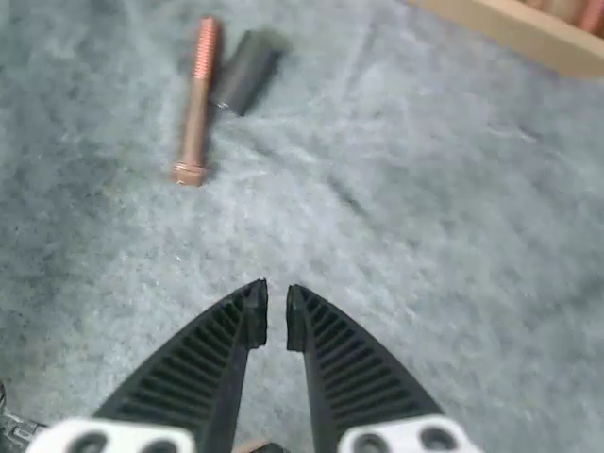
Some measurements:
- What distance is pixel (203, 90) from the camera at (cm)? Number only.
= 20.3
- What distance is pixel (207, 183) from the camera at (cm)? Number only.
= 21.1
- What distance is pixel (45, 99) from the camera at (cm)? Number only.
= 20.5
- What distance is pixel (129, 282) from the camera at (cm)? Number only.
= 22.0
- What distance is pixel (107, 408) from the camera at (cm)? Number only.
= 8.1
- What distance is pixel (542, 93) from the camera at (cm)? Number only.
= 19.9
